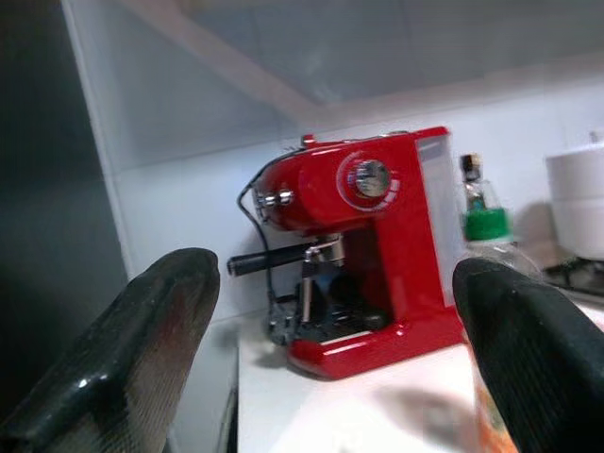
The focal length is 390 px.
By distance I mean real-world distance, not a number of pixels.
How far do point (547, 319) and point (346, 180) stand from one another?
0.38 metres

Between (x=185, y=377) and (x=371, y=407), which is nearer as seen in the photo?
(x=185, y=377)

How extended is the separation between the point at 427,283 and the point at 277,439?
0.804 feet

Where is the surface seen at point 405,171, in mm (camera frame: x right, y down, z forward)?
(120, -65, 458)

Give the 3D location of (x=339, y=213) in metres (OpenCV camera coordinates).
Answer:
(0.040, -0.013, 0.437)

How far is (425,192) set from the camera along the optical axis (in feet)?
1.52

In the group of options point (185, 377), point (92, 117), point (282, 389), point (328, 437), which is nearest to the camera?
point (185, 377)

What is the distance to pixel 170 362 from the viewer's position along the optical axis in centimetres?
7.2

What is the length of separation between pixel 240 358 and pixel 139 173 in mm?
334

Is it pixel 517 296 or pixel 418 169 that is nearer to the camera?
pixel 517 296

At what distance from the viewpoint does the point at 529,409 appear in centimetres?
6.8

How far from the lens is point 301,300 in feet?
1.64

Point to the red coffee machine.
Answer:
[363, 241]

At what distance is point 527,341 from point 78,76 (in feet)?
2.45

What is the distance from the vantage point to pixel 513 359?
2.87 inches

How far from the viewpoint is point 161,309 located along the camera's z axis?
6.8cm

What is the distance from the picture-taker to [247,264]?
1.795ft

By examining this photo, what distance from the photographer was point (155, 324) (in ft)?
0.21
